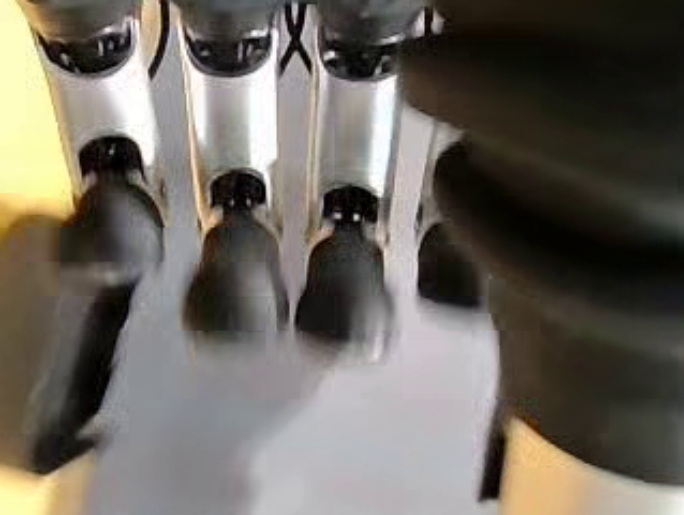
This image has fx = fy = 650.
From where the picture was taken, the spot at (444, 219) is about 8.1 cm away.
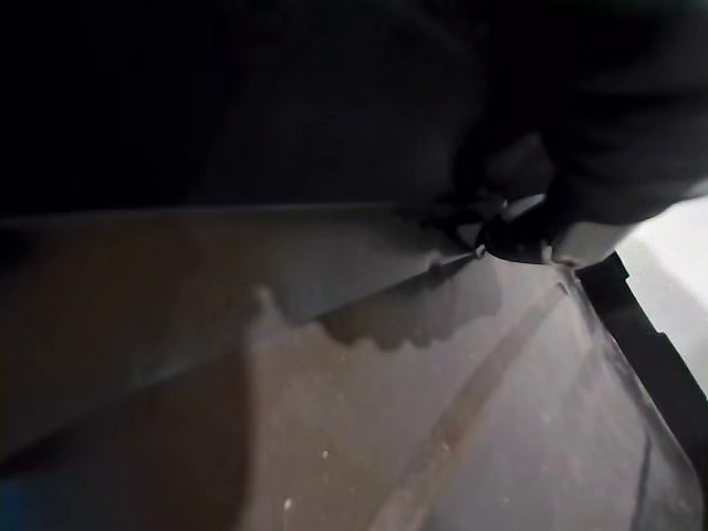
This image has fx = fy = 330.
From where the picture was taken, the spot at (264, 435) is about 5.7 cm away.
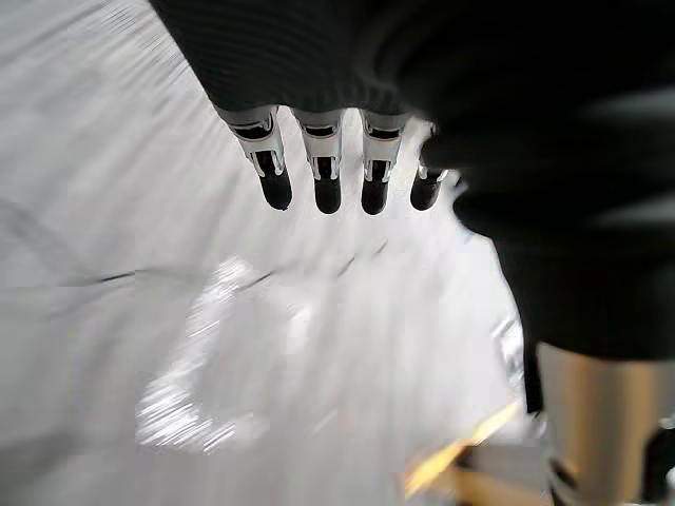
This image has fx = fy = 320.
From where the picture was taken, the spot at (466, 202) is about 7.2 cm away.
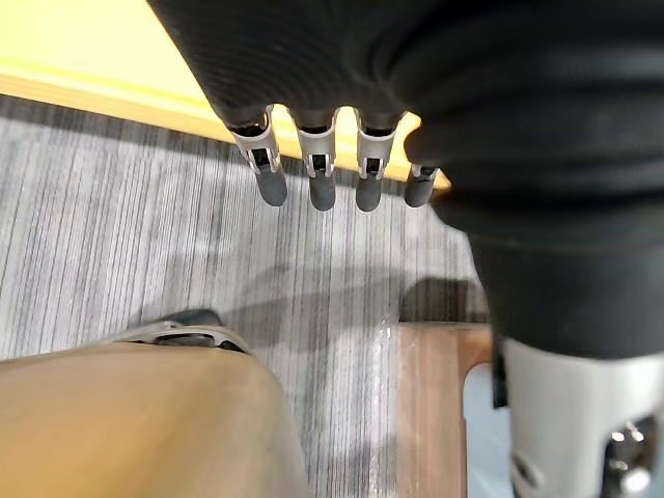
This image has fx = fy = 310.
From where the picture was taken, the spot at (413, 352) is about 57.2 cm away.
